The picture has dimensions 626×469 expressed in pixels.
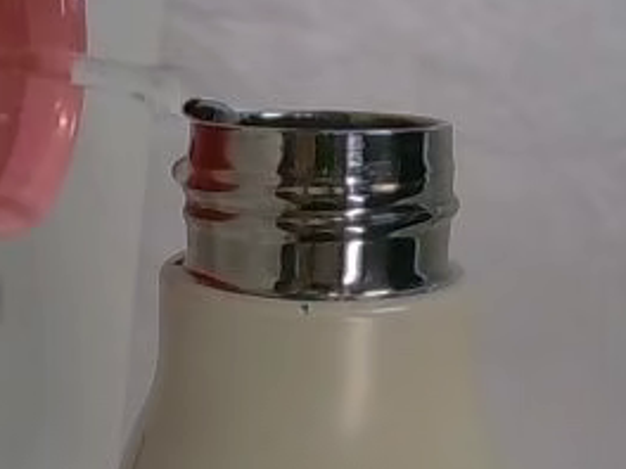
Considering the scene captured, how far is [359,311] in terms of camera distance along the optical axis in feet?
0.417

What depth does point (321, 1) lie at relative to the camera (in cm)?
59.4

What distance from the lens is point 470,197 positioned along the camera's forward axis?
0.556 m

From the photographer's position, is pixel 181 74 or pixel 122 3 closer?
pixel 122 3

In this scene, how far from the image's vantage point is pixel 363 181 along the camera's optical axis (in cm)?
12.7

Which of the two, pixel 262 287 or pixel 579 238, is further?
pixel 579 238

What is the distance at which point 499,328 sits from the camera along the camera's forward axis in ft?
1.759

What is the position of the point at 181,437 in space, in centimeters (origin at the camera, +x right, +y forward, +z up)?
(-1.9, 13.4, -3.0)

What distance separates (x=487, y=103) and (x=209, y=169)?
45.8cm

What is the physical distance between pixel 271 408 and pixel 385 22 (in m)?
0.487

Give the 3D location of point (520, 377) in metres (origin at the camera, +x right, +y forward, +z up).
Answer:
(0.117, 0.528, -0.082)

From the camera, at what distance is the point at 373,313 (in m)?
0.127

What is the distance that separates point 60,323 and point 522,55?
32.8 centimetres

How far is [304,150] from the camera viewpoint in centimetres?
12.6

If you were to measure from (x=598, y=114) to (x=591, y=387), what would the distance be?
0.522 ft

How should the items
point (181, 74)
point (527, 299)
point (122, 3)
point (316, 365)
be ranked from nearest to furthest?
point (316, 365) → point (122, 3) → point (527, 299) → point (181, 74)

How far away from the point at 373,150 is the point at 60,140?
0.225ft

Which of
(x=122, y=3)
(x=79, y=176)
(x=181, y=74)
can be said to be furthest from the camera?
(x=181, y=74)

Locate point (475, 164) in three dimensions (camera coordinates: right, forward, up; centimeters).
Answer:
(9.4, 56.1, 4.0)

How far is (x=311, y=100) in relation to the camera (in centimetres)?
57.9

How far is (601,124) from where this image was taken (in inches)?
22.09

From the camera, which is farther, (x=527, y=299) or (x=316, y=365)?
(x=527, y=299)

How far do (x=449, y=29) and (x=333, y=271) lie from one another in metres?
0.479
